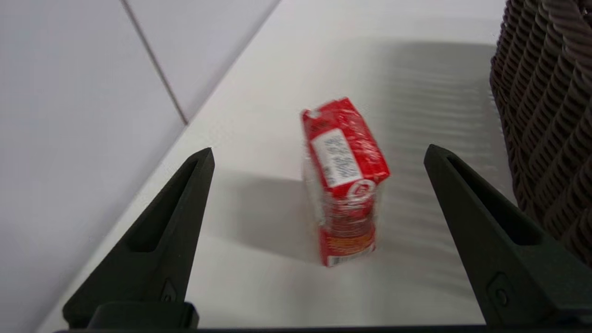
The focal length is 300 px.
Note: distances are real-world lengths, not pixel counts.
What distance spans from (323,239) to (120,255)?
102mm

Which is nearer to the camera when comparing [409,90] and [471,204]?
[471,204]

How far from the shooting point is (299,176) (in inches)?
9.12

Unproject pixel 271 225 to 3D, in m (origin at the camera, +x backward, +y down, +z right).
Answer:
(-0.210, 0.038, -0.020)

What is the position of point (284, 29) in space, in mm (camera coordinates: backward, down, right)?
(-364, -173, -19)

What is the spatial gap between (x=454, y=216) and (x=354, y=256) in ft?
0.27

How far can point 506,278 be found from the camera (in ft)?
0.25

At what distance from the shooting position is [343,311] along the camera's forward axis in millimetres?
173

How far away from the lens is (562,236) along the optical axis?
15.3 cm

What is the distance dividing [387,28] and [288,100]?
158mm

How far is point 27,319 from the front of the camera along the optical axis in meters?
0.18

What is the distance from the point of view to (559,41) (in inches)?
5.88

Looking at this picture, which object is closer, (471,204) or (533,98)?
(471,204)

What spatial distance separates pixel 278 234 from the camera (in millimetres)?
205

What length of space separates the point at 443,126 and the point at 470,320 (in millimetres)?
148

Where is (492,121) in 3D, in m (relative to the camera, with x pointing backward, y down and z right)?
(-0.245, -0.040, 0.159)

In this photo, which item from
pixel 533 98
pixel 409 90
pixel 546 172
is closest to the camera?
pixel 546 172

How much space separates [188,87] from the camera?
0.27 m

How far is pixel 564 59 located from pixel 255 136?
0.21 meters

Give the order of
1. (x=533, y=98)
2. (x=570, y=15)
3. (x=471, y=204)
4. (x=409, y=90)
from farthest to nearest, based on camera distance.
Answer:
(x=409, y=90)
(x=533, y=98)
(x=570, y=15)
(x=471, y=204)

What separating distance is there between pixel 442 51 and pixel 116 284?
0.34 metres

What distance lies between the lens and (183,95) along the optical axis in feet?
0.87

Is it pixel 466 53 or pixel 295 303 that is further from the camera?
pixel 466 53
